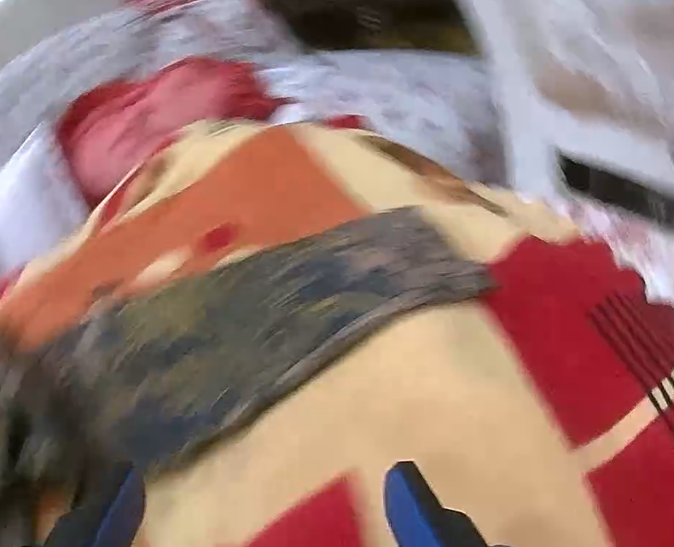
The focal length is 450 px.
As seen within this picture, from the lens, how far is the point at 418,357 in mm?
197

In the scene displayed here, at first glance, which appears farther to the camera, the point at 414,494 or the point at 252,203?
the point at 252,203

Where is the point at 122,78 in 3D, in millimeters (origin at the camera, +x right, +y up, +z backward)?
(-449, 457, -848)

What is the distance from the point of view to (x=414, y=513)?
8.6 centimetres

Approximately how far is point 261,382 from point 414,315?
0.087 metres

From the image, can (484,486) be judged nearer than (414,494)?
No

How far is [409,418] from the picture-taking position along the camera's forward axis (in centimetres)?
18.1

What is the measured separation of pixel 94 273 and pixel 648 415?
0.410m

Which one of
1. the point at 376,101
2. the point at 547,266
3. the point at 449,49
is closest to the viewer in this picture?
the point at 547,266

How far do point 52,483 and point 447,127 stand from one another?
0.510 meters

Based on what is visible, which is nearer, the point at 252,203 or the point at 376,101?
the point at 252,203

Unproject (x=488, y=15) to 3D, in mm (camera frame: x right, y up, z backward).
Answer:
(147, 243, -349)

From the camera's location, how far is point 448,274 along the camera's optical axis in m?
0.230

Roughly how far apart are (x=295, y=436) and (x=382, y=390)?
48 millimetres

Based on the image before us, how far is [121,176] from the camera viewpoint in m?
0.765

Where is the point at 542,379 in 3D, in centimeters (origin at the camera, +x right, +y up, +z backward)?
(9.6, -4.4, -18.7)

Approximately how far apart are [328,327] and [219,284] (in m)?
0.090

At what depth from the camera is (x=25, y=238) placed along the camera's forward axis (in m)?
0.699

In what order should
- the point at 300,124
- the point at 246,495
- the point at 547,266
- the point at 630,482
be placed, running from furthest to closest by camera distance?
the point at 300,124
the point at 547,266
the point at 246,495
the point at 630,482

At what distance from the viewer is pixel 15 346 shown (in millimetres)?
288

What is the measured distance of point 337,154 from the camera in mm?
402

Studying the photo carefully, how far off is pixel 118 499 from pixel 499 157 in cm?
52.3

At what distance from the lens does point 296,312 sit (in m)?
0.240
